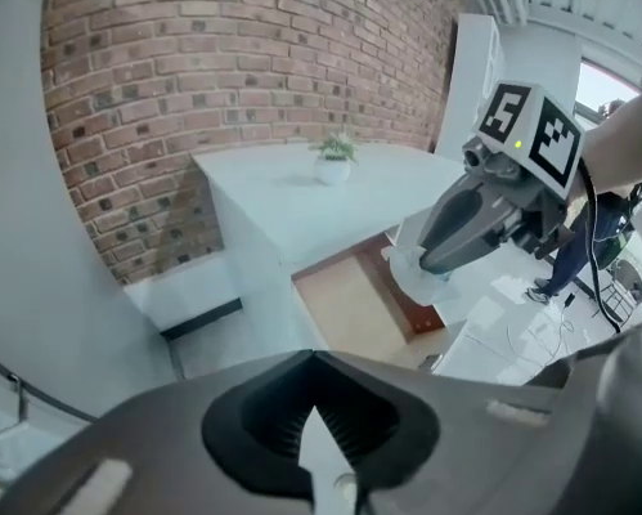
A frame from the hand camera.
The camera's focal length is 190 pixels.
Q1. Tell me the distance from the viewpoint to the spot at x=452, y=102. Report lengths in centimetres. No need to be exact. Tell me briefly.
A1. The spot at x=452, y=102 lies at roughly 107 centimetres from the camera.

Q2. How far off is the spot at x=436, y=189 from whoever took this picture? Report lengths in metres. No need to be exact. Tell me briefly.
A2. Measured from the camera, the spot at x=436, y=189 is 0.40 metres away.

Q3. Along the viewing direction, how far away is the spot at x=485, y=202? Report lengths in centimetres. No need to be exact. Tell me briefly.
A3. In this image, the depth of the spot at x=485, y=202 is roughly 14 centimetres.

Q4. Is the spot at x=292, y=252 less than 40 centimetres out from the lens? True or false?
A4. true

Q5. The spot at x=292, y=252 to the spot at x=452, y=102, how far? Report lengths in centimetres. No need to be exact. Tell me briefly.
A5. distance from the spot at x=292, y=252 to the spot at x=452, y=102 is roughly 177 centimetres

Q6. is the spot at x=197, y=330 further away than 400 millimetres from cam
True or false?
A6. true

